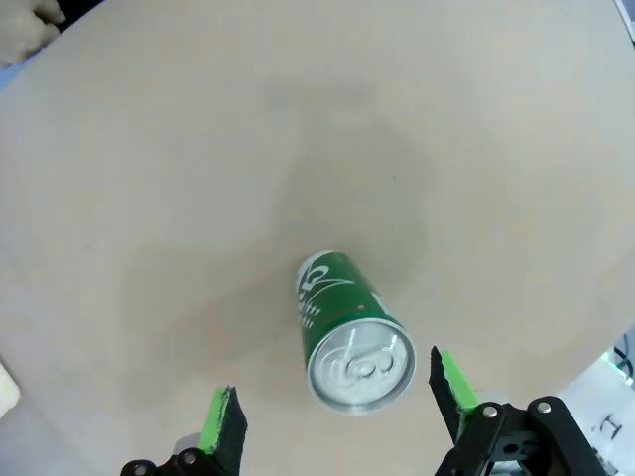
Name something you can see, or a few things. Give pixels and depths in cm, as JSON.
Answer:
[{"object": "can", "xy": [349, 332], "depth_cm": 15.3}]

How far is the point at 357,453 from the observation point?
1.157 ft

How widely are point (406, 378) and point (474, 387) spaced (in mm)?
263

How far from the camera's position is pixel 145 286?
10.33 inches

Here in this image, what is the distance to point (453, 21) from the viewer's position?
0.865 feet

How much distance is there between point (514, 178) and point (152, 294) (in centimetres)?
34.5

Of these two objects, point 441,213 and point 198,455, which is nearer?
point 198,455

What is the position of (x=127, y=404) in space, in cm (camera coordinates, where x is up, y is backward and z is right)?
(-14.8, -28.4, -17.1)

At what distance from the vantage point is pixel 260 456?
12.88 inches

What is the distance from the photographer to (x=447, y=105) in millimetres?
281

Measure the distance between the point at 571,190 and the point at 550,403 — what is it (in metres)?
0.35

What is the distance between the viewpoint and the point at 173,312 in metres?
0.27

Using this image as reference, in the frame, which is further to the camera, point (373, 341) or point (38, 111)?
point (38, 111)

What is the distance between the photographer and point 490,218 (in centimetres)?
31.4

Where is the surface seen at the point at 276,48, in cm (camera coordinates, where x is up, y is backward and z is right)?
(15.1, -24.5, -2.6)

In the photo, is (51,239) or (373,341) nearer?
(373,341)

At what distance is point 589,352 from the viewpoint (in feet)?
1.30

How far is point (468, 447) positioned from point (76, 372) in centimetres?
32.5
